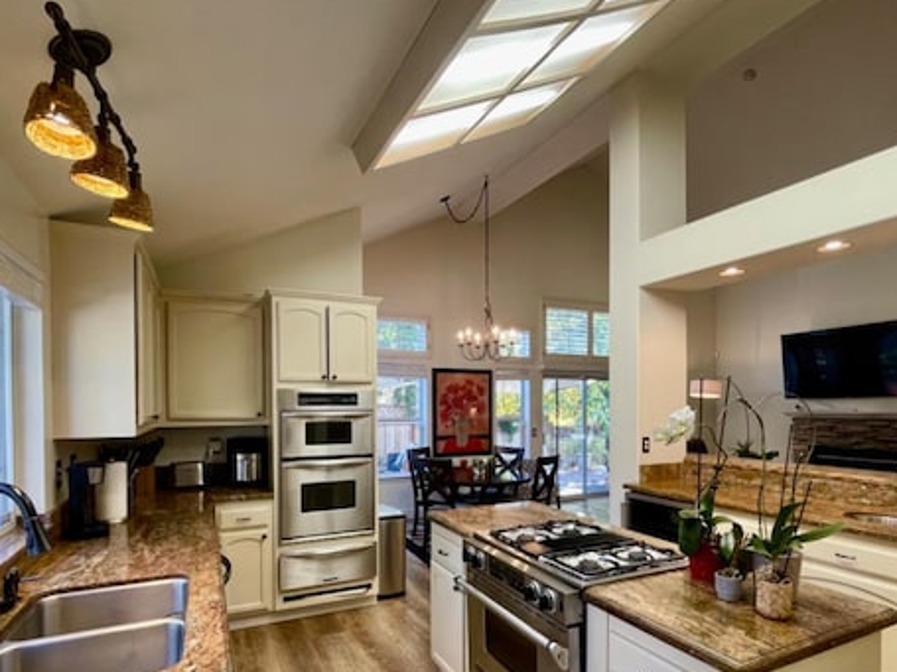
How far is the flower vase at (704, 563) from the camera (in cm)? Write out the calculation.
Edges: (706, 544), (706, 586)
Actual span ≈ 13.2 cm
Span in the image = 586 - 544 = 42 px
Focal length ≈ 530 px
Distance from the camera = focal length * actual span / span in the image = 530 * 13.2 / 42 = 166.6 cm
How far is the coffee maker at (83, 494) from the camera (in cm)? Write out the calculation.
Edges: (85, 460), (85, 539)
Actual span ≈ 37.0 cm
Span in the image = 539 - 460 = 79 px
Distance from the camera = focal length * actual span / span in the image = 530 * 37.0 / 79 = 248.2 cm
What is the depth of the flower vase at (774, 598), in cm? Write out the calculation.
Edges: (774, 577), (774, 620)
Actual span ≈ 11.5 cm
Span in the image = 620 - 577 = 43 px
Distance from the camera = focal length * actual span / span in the image = 530 * 11.5 / 43 = 141.7 cm
